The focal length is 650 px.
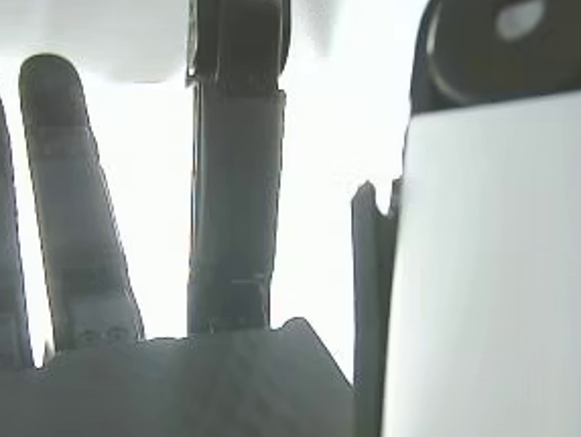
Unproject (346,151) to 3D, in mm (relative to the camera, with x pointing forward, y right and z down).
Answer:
(426, 35, -41)

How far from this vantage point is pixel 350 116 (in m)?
0.419

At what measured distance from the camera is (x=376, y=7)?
0.397 metres

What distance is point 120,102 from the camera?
0.305 meters

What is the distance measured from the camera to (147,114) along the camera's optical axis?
1.043 ft

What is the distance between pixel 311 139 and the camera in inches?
16.10

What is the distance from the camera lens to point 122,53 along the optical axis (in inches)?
11.74

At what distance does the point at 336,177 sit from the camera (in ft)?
1.398

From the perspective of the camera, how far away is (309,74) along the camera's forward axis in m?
0.392

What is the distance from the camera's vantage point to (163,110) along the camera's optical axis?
0.324 metres
